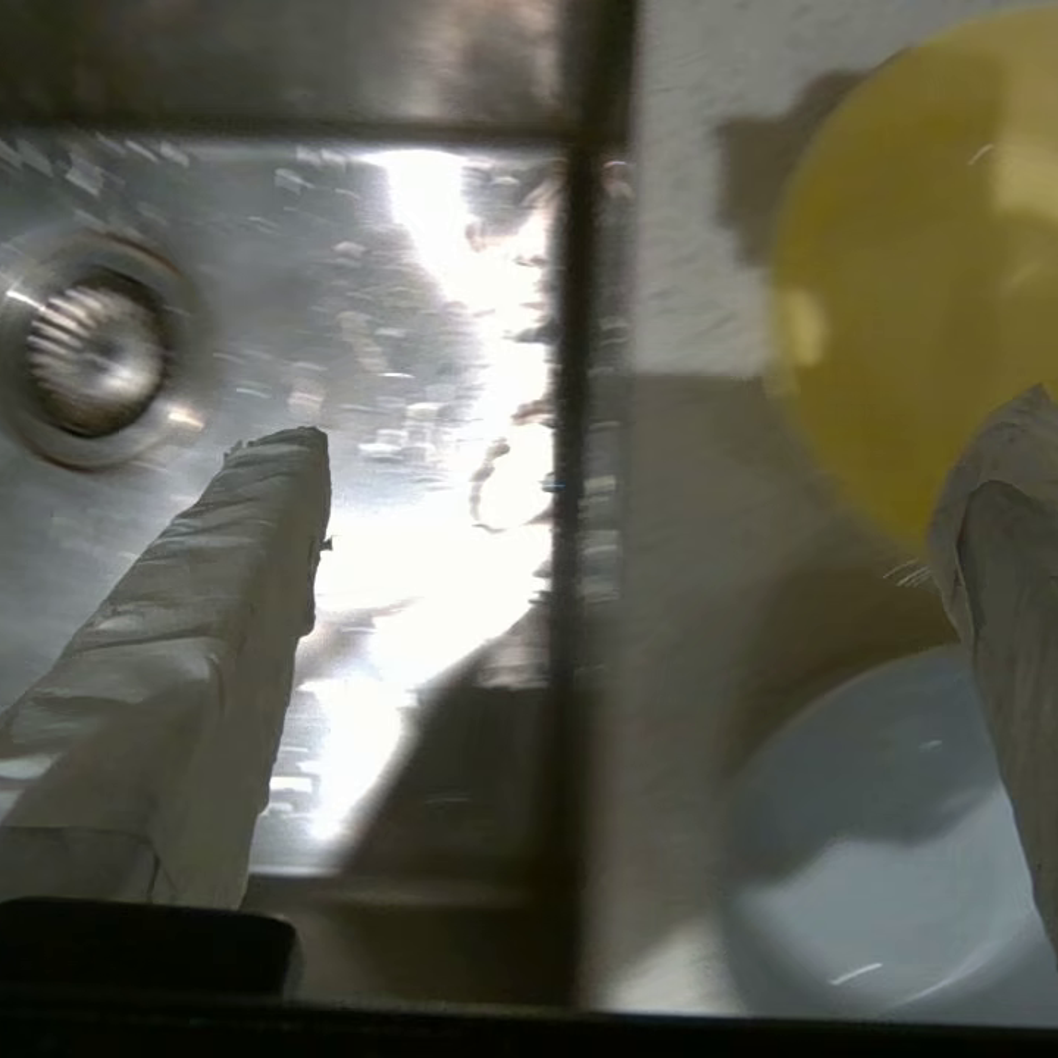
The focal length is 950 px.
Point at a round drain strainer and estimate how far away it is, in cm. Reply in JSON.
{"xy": [81, 306], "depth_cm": 48.7}
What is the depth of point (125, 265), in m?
0.484
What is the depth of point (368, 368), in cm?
48.5
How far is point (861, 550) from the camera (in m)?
0.265
